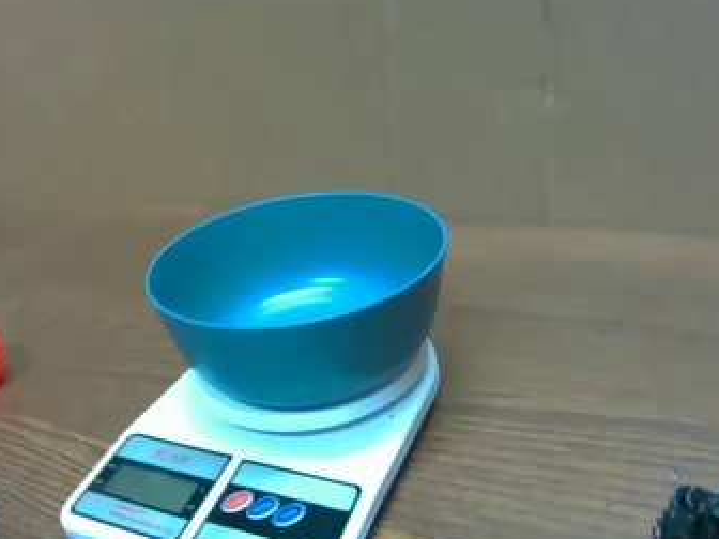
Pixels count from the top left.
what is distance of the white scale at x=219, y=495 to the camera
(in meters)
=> 0.339 m
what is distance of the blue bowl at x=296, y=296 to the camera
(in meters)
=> 0.465 m
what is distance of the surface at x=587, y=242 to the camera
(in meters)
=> 0.593 m
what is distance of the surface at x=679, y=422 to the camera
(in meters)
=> 0.381 m
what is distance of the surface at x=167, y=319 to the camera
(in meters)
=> 0.340 m
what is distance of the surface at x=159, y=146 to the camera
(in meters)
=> 0.794 m
